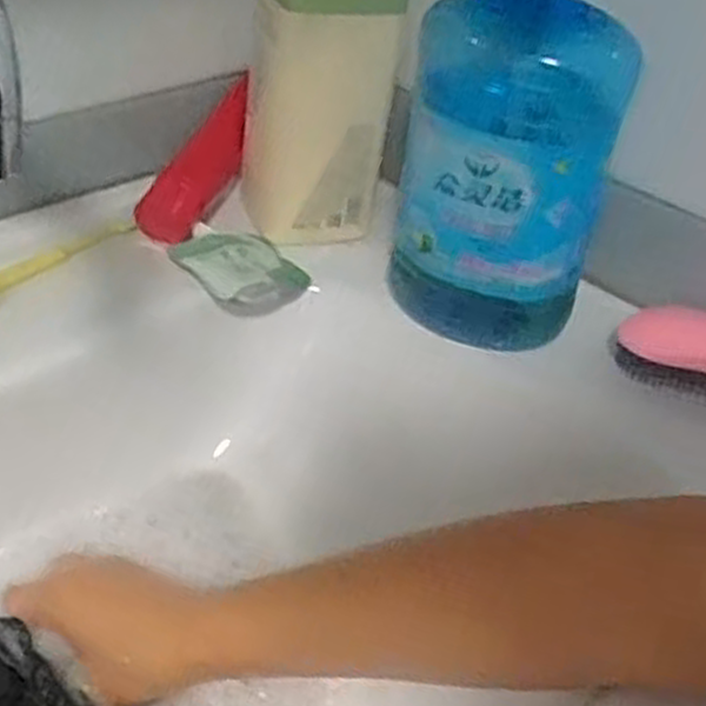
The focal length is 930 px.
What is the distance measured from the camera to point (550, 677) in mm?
374

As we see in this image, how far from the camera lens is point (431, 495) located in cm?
57.5

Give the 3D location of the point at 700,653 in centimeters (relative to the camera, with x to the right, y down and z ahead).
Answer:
(12.0, 10.3, 33.6)

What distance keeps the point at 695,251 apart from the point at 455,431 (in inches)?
6.95

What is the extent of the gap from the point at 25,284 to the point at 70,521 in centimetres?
13.9

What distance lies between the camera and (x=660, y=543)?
348 millimetres

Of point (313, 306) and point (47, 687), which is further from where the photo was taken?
point (313, 306)

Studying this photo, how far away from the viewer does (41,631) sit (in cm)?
47.3

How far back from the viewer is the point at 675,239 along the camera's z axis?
1.835ft

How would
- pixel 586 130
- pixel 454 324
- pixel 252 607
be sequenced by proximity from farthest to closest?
1. pixel 454 324
2. pixel 586 130
3. pixel 252 607

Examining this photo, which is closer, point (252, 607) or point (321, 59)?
point (252, 607)

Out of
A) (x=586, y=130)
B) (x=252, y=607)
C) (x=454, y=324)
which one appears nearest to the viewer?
(x=252, y=607)

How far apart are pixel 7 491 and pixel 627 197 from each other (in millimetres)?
401

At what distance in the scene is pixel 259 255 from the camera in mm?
580

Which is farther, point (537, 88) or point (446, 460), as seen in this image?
point (446, 460)

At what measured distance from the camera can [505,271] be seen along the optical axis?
51.5 centimetres

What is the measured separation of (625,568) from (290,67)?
37.1cm

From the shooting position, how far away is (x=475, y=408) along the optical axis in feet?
1.85

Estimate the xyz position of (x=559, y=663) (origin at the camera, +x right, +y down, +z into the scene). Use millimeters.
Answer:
(78, 117, 367)

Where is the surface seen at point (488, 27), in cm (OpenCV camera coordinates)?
(6.8, -16.2, 45.6)

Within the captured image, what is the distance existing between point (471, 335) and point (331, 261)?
0.11 m

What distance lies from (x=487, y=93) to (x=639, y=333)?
16.7 centimetres

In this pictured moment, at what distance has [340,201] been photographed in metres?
0.60
